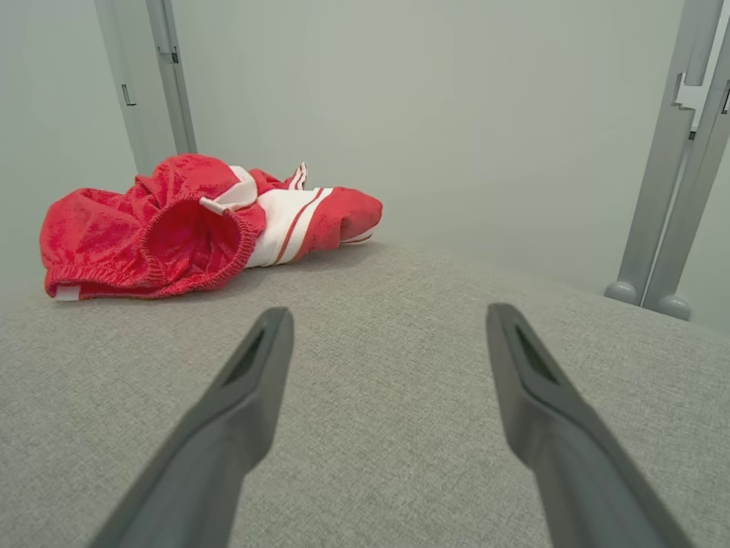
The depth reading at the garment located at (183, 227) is 39cm.
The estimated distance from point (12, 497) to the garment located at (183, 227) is 22cm.
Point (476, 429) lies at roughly 25cm from the camera.
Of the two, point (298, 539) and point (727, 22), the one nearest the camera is point (298, 539).
